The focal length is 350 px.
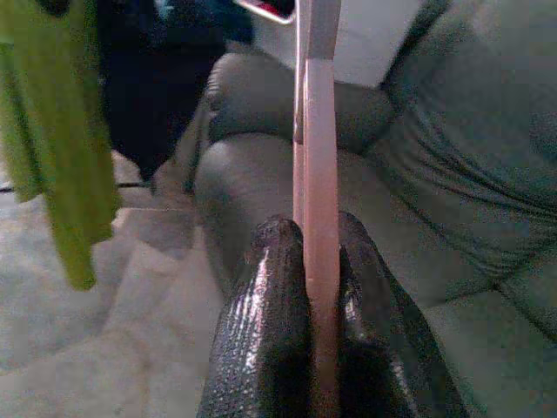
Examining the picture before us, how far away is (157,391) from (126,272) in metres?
0.321

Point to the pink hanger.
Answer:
(318, 165)

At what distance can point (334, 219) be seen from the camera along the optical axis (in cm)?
6.8

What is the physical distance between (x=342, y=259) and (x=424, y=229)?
80.7 cm

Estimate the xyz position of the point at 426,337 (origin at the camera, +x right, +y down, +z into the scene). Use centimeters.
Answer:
(2.5, 2.3, 6.0)

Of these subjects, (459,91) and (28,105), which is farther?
(459,91)

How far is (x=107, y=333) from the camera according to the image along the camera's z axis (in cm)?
81.2

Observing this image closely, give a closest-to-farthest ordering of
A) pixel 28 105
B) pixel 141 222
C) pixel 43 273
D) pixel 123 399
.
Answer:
pixel 28 105
pixel 123 399
pixel 43 273
pixel 141 222

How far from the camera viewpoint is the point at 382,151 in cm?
97.1

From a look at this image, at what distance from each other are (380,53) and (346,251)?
3.378 feet

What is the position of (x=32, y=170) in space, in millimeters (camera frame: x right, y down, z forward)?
(-332, -47, 473)

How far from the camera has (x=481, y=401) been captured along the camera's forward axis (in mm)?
501

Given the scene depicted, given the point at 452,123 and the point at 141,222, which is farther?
the point at 141,222

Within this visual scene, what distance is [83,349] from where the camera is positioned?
2.546ft

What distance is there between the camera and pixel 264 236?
74 mm

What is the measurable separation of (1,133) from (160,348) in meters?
0.574

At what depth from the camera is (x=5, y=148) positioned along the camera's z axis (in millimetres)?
445

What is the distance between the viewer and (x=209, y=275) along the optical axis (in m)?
1.002
